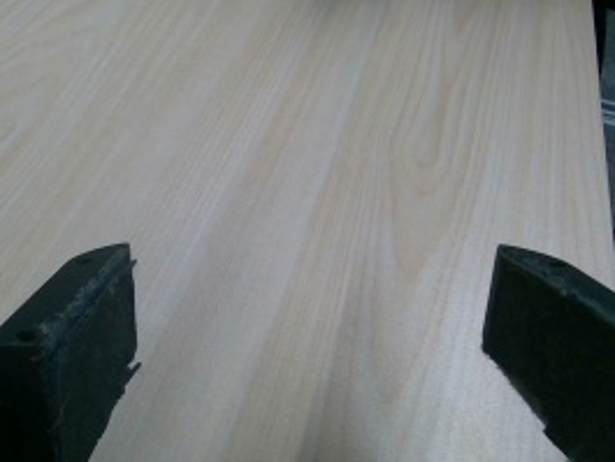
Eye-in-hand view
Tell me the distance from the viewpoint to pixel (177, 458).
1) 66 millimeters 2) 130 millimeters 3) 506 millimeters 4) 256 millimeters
2
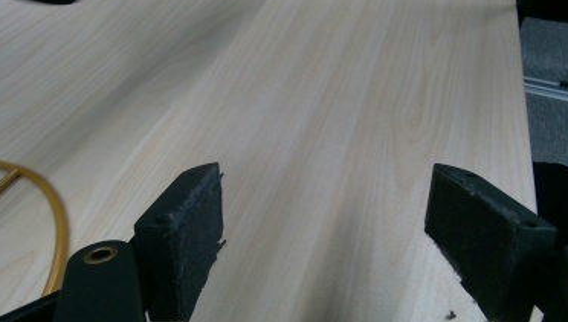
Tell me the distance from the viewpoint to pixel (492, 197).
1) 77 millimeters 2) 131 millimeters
1
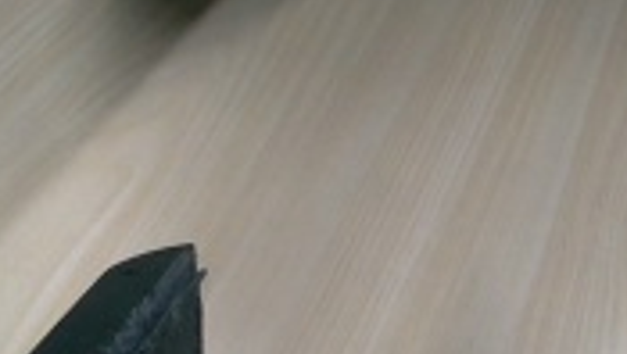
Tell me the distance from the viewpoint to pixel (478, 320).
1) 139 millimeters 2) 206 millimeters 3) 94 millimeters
2
